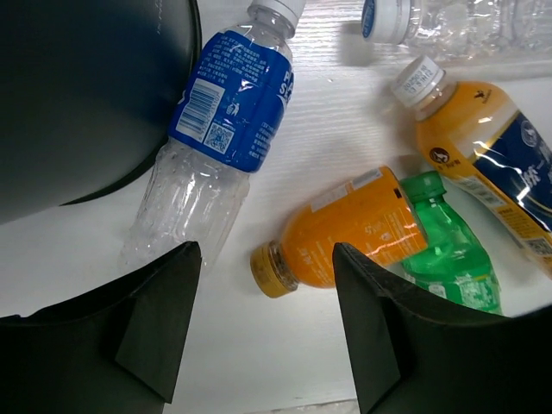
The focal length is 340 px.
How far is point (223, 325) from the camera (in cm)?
28.5
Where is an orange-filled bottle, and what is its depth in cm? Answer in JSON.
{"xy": [366, 213], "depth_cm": 20.7}
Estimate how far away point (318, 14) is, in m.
0.24
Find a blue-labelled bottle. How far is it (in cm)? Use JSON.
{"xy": [230, 109], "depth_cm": 19.1}
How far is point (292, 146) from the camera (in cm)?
25.7
